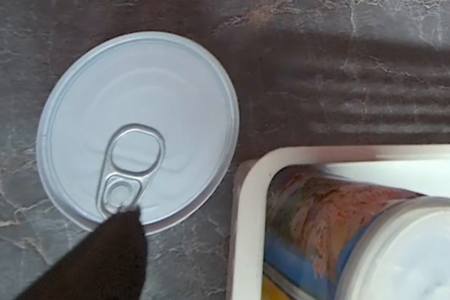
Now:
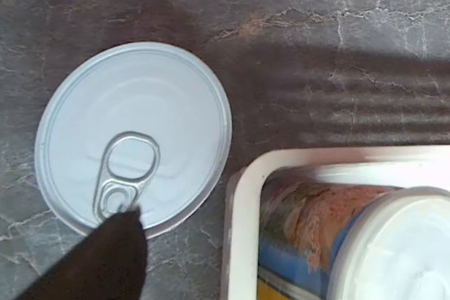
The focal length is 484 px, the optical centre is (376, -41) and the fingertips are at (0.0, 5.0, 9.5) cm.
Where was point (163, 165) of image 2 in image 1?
[168, 158]
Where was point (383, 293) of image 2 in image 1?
out of view
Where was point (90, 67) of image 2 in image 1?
[95, 56]
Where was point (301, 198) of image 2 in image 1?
[309, 197]
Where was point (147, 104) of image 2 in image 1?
[152, 95]
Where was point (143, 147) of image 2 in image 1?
[148, 139]
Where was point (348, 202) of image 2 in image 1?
[357, 208]
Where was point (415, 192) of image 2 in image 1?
[429, 203]
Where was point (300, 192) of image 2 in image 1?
[308, 190]
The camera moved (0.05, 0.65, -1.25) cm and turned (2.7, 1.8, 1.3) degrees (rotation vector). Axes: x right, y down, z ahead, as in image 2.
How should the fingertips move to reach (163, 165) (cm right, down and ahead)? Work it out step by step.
Match in image 1: (168, 158)
Lens distortion: small
With the camera's turn undone = (168, 158) rotated by (-2.7, -1.8, -1.3) degrees = (150, 193)
Disparity in y = 193 − 165 = 28 px
Pixels from centre = 193 − (-41) = 234 px
Depth = (focal length × move down − pixels from centre × move ahead) / disparity = (484 × 0.65 − 234 × (-1.25)) / 28 = (314.6 − (-292.5)) / 28 = 607.1 / 28 = 21.7 cm
Right of the camera ≈ -9.6 cm
Down from the camera ≈ 8.7 cm
From the fingertips = (right, down, depth) − fingertips = (-9.6, 8.7, 21.7) − (0.0, 5.0, 9.5) = (-9.6, 3.7, 12.2) cm
Between the fingers? no
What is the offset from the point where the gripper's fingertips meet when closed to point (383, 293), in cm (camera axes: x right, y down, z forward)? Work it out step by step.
Match in image 1: out of view, so can't triangulate
Depth by eye ≈ 15.3 cm
Right of the camera ≈ 0.2 cm
Down from the camera ≈ 9.9 cm
From the fingertips = (right, down, depth) − fingertips = (0.2, 9.9, 15.3) − (0.0, 5.0, 9.5) = (0.2, 4.9, 5.8) cm
Between the fingers? no
